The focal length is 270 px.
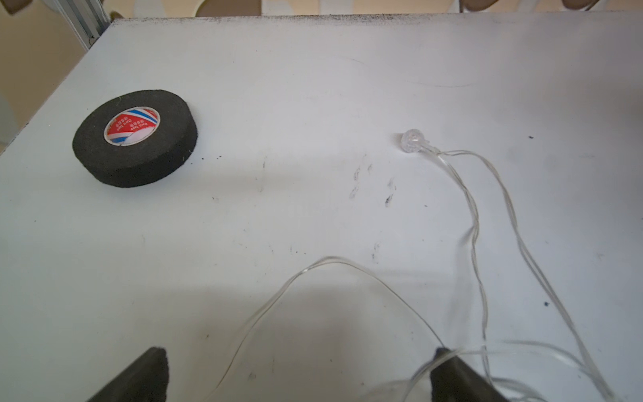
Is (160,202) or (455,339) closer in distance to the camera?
(455,339)

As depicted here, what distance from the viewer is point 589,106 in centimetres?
25.9

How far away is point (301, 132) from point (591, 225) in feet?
0.685

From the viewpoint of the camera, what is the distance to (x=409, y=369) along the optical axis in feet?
0.442

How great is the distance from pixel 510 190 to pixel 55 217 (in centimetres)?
32.4

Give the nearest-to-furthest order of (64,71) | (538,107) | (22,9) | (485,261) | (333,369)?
1. (333,369)
2. (485,261)
3. (538,107)
4. (22,9)
5. (64,71)

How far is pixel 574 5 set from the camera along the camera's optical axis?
0.392m

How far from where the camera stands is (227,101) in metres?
0.252

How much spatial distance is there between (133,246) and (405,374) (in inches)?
6.96

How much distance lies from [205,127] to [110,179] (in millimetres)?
83

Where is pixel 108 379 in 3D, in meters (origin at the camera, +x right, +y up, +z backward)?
(-0.109, -0.086, -0.124)

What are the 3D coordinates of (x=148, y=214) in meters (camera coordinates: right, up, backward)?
(-0.124, -0.009, -0.179)

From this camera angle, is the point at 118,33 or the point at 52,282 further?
the point at 118,33

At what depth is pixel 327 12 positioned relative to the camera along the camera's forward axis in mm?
379

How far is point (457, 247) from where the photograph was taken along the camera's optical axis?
17.4cm

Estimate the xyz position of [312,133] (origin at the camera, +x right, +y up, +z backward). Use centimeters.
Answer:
(-0.9, 5.3, -23.0)

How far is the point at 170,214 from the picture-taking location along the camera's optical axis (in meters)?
0.179

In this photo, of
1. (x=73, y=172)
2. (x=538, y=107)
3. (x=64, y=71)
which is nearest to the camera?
(x=73, y=172)

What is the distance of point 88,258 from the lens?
159 mm

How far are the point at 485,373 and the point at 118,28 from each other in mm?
484

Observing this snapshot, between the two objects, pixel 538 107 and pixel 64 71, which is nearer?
pixel 538 107

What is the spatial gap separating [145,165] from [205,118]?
0.074 meters

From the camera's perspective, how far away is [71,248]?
0.162 metres
